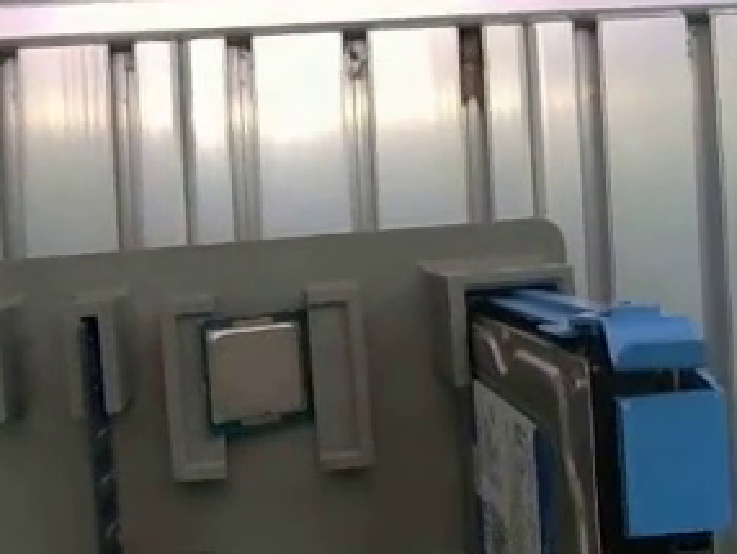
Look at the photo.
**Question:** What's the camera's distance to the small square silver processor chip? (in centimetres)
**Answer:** around 33.1 centimetres

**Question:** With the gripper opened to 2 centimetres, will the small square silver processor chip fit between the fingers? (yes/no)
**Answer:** no

